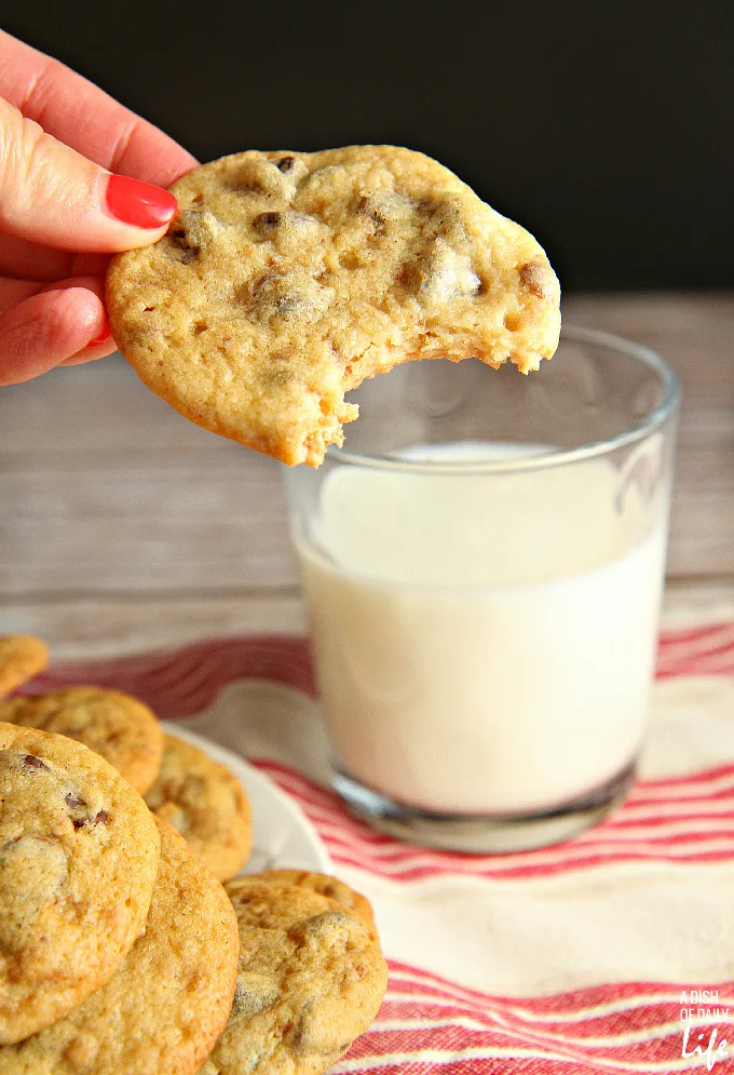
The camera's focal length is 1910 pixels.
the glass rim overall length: 72 mm
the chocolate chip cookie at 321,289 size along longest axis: 77 mm
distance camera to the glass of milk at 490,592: 390 mm
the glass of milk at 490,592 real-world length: 114 mm
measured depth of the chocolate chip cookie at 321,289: 338 mm
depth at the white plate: 397 mm
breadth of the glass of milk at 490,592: 77 mm
